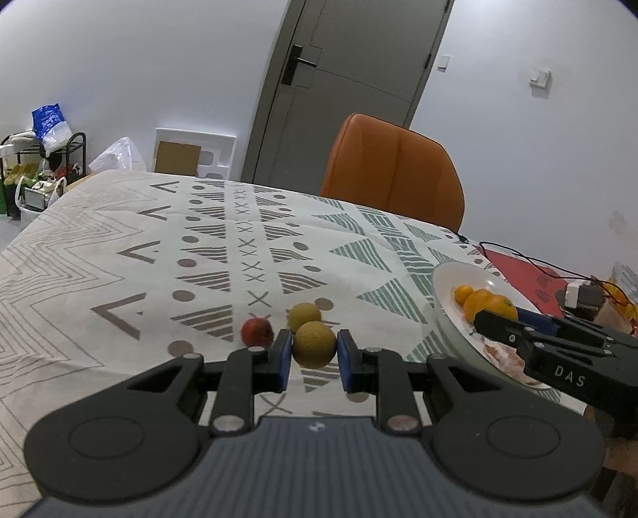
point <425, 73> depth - 1411 millimeters
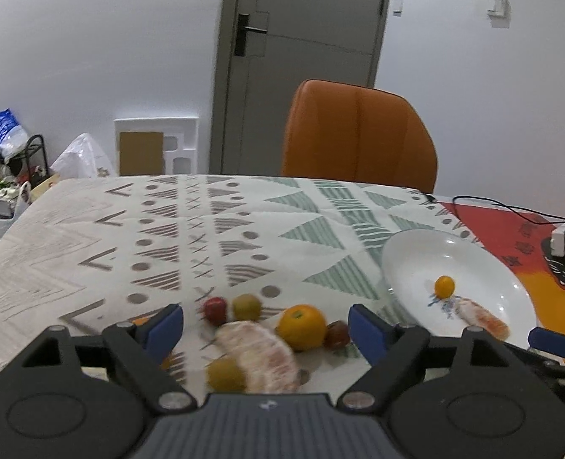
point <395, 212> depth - 481 millimeters
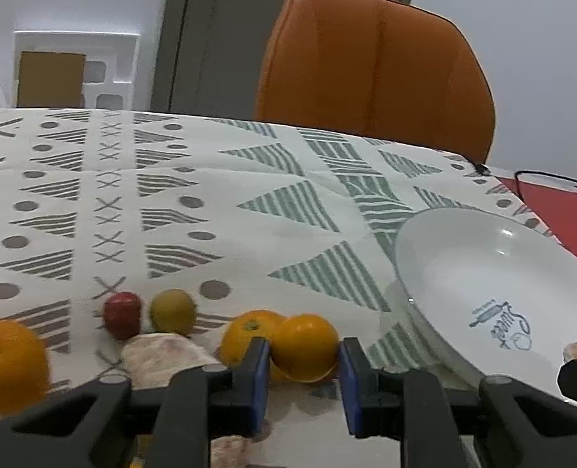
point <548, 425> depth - 76 millimeters
